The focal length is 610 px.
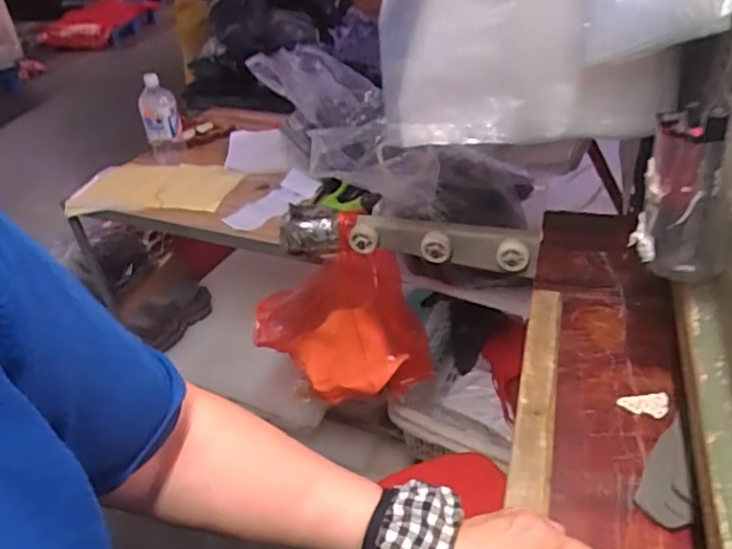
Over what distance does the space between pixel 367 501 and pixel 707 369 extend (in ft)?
0.91

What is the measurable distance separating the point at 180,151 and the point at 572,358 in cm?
107.9

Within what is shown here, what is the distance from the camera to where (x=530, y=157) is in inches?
36.55

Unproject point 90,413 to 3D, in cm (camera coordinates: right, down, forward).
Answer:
(-13.3, 6.7, 29.3)

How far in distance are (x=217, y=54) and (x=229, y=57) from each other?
5.3 centimetres

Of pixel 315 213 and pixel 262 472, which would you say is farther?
pixel 315 213

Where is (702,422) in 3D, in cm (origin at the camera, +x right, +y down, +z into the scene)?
(24.1, 10.6, 43.6)

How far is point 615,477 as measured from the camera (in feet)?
1.65

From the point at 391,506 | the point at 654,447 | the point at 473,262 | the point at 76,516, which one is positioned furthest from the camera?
the point at 473,262

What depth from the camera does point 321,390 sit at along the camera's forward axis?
41.66 inches

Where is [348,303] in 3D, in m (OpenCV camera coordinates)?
(-0.031, 0.052, 1.083)

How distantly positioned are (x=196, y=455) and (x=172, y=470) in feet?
0.05

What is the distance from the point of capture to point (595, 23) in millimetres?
518

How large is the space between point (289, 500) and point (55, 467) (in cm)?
18.3

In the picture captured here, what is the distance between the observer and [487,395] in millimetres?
1321

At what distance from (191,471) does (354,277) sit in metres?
0.70

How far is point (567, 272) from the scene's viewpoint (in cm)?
73.1

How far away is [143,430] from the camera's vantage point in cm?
33.8

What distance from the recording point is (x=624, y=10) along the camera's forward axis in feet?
1.66

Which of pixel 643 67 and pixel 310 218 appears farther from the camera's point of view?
pixel 310 218

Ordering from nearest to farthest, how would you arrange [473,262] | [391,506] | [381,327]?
1. [391,506]
2. [473,262]
3. [381,327]

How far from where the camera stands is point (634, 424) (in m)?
0.55
